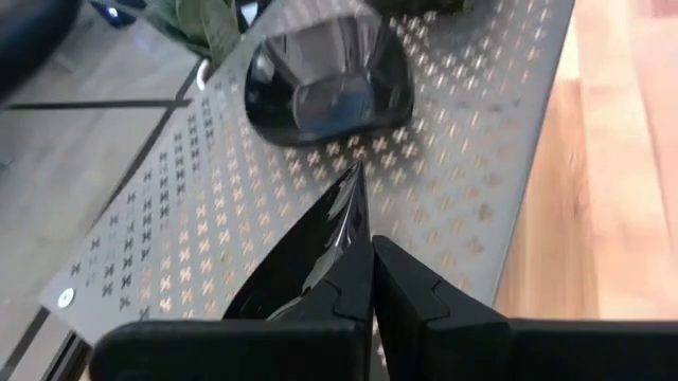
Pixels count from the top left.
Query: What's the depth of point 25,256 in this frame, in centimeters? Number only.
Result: 161.7
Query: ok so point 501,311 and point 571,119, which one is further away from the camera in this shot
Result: point 571,119
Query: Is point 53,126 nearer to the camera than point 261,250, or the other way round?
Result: point 261,250
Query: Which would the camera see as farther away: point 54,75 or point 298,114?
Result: point 54,75
